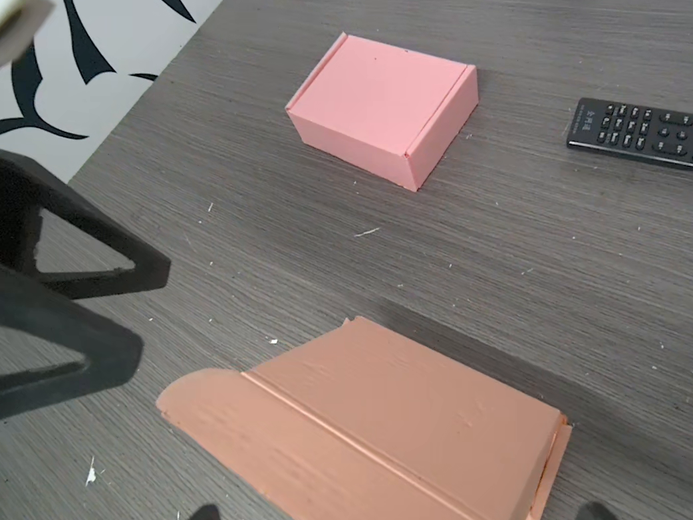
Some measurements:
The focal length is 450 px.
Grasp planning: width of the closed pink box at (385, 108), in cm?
Around 11.2 cm, I'd say.

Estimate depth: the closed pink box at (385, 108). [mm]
Its depth is about 394 mm.

